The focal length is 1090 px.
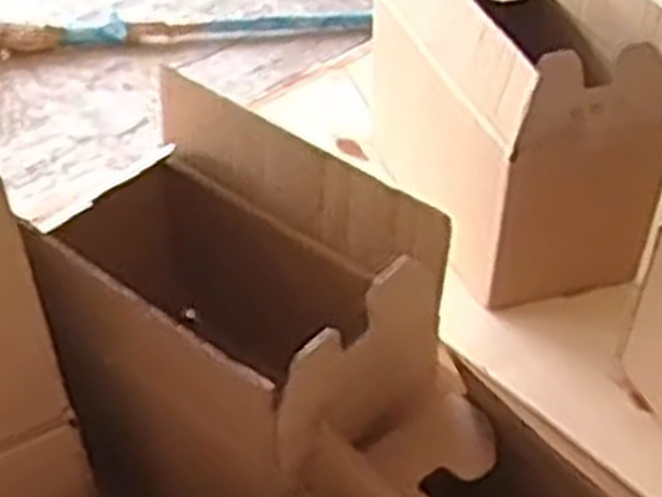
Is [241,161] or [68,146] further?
[68,146]

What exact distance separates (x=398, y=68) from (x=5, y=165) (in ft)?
4.812

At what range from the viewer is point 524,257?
0.832m

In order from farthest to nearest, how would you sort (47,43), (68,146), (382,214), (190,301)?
1. (47,43)
2. (68,146)
3. (190,301)
4. (382,214)

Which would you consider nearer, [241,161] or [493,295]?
[241,161]

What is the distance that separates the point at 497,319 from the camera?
33.03 inches

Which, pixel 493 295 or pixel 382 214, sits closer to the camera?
pixel 382 214

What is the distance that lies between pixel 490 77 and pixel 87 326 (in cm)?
32.4

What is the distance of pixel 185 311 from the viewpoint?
0.825m

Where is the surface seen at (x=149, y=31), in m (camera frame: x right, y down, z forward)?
(-0.453, -0.547, 2.759)

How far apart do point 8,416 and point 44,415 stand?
1.8 cm

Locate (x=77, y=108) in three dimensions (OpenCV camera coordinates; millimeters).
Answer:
(-558, -313, 2454)

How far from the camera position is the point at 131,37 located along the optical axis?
8.906ft

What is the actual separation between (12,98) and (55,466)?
1.947 metres

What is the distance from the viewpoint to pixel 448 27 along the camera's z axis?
787mm

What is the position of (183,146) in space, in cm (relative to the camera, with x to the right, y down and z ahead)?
(-9.1, -6.4, 68.6)

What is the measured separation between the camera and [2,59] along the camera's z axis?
2526 millimetres

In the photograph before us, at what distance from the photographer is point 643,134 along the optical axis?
0.792 metres

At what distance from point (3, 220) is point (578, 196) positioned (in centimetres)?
47.7

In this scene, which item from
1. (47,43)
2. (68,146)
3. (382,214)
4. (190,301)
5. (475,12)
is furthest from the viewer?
(47,43)

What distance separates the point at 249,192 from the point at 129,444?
16.2 cm

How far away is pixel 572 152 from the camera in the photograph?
778 millimetres

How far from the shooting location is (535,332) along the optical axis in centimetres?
83.6
